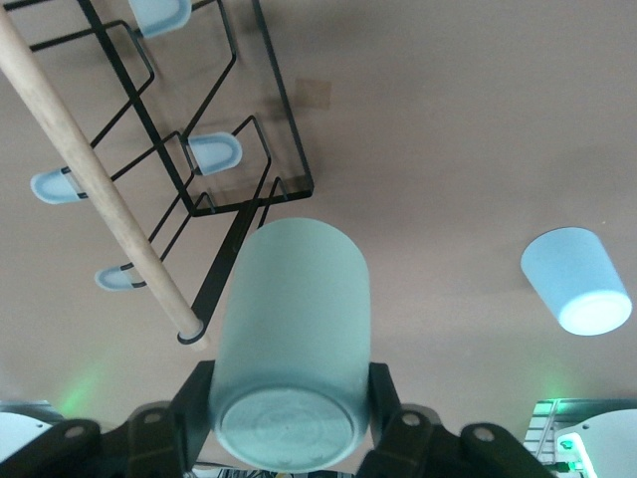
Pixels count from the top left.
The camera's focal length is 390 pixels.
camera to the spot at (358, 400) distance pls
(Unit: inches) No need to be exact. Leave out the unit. 5
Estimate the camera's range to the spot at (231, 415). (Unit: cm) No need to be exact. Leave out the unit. 13
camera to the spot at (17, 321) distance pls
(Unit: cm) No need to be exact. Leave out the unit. 55
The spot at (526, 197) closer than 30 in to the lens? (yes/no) yes
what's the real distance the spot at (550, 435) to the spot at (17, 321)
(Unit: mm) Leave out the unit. 833
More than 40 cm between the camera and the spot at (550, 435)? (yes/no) yes
